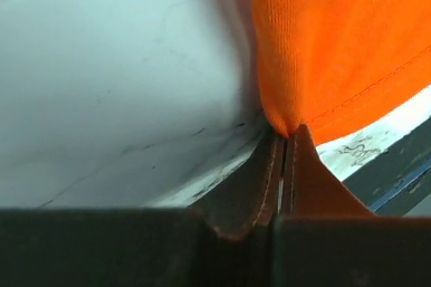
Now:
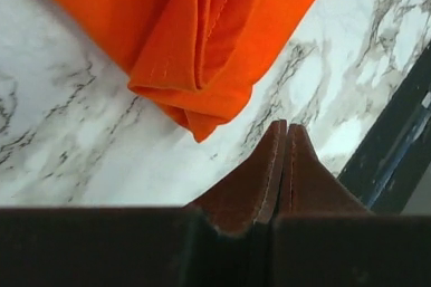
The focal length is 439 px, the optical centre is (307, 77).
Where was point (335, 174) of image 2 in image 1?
[376, 152]
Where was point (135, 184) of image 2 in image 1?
[125, 39]
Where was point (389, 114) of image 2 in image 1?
out of view
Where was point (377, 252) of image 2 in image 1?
on the gripper
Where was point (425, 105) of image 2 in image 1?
out of view
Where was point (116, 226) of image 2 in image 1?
on the gripper
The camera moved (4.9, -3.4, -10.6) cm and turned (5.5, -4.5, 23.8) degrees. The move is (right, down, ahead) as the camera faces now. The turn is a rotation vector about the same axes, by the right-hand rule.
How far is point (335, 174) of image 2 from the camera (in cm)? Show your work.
In image 1: (376, 152)
Lens distortion: small
Without the rotation = (376, 152) rotated by (-5.5, 4.5, -23.8) degrees = (447, 154)
Shift in x = 447 - 335 = 112 px
Pixels from centre = 447 - 307 = 140 px
Depth = (focal length * move right - pixels from centre * move ahead) / shift = (439 * 4.9 - 140 * (-10.6)) / 112 = (2151.1 - (-1484)) / 112 = 3635.1 / 112 = 32.5 cm
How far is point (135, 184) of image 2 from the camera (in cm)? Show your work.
In image 1: (125, 39)
Lens distortion: small
Without the rotation = (125, 39) rotated by (-5.5, 4.5, -23.8) degrees = (171, 148)
Shift in x = 171 - 135 = 36 px
Pixels from centre = 171 - 307 = -136 px
Depth = (focal length * move right - pixels from centre * move ahead) / shift = (439 * 4.9 - (-136) * (-10.6)) / 36 = (2151.1 - 1441.6) / 36 = 709.5 / 36 = 19.7 cm
